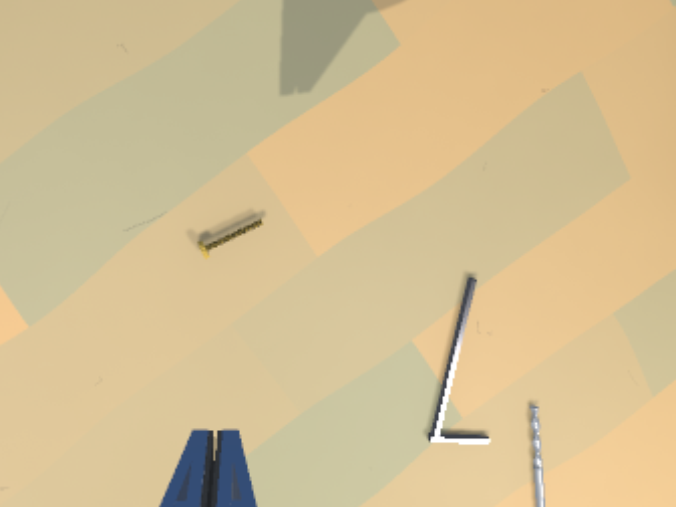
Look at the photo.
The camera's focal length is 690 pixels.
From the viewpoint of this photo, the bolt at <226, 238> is 26.3 cm away.
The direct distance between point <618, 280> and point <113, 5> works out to 24.7 cm.
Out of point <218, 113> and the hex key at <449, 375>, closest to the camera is point <218, 113>.
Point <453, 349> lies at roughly 31.1 cm from the camera.
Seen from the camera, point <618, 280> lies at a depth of 32.8 cm.
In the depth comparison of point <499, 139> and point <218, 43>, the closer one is point <218, 43>.
